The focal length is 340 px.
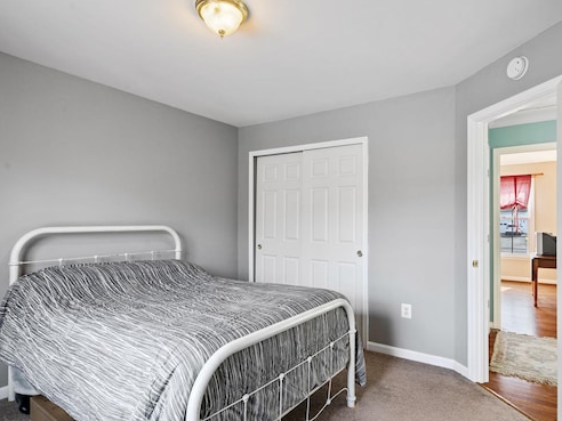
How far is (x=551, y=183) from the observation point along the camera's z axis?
6327 mm

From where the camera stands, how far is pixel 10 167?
2.49 meters

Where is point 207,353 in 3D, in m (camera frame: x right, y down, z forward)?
(-0.29, 0.57, 1.37)

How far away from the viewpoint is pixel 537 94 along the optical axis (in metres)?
2.04

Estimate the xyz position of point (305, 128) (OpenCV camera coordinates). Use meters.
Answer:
(0.28, -0.92, 3.80)

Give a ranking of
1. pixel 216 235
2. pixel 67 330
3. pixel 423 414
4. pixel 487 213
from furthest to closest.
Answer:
pixel 216 235, pixel 487 213, pixel 423 414, pixel 67 330

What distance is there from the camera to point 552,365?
281 cm

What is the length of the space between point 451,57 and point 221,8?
1.65 m

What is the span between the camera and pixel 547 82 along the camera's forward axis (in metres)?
1.95

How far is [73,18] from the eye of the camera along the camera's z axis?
203cm

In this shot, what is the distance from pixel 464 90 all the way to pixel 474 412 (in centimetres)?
242

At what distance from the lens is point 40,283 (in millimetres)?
2217

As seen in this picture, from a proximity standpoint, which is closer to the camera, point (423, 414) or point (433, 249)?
point (423, 414)

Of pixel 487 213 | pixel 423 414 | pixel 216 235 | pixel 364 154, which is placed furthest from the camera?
pixel 216 235

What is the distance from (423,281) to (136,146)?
292 centimetres

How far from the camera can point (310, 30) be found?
2093 mm

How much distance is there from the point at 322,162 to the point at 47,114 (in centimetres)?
244

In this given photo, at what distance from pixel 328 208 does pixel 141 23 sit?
2.31 metres

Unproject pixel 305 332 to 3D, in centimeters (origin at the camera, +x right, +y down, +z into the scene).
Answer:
(14, 70, 191)

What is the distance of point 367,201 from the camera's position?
3.32 metres

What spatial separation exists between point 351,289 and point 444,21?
2.43 m

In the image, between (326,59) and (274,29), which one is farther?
(326,59)
